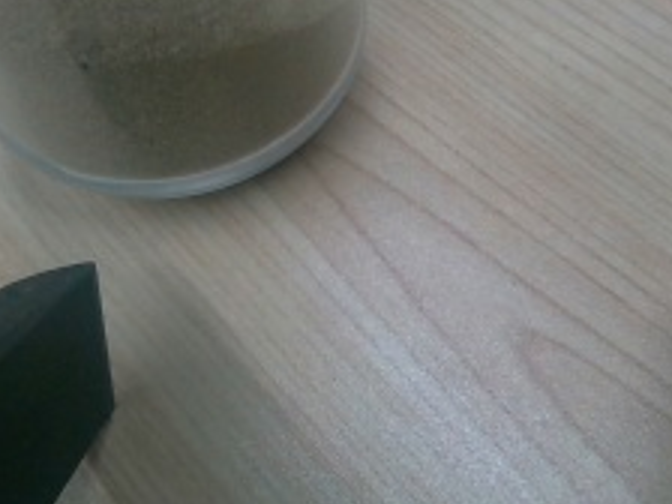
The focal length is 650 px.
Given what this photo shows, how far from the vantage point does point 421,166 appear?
8.9 cm

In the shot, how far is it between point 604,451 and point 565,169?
3.7cm

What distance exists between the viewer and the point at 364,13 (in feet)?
0.316

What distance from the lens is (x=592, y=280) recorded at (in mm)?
80

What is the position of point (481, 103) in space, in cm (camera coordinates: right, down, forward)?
(2.1, -2.2, 9.4)

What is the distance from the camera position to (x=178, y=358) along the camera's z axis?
0.079 m

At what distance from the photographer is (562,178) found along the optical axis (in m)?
0.087

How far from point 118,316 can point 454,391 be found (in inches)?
1.65

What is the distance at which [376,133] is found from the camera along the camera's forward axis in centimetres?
9.2

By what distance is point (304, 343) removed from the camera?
7.9 centimetres

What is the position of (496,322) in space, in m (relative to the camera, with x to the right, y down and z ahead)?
(0.020, 0.009, 0.079)

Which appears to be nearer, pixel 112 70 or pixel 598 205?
pixel 112 70

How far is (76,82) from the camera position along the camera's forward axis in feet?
0.211

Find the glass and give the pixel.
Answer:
[166, 31]

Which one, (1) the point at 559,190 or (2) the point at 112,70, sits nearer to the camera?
(2) the point at 112,70

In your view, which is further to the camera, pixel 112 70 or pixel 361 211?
pixel 361 211

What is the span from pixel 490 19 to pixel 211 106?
53mm

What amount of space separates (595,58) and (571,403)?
0.175 feet
